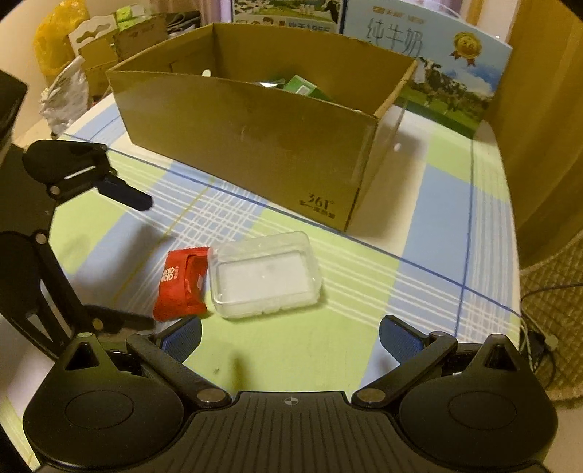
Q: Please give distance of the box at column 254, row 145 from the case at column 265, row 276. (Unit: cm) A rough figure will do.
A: approximately 12 cm
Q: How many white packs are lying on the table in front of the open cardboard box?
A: One
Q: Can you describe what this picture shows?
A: A black gripper is over a table with a striped cloth, where a red packet and a white pack lie in front of an open cardboard box.
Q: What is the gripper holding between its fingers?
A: Nothing
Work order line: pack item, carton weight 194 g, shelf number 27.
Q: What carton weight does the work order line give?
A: The carton weight is given as 194 g.
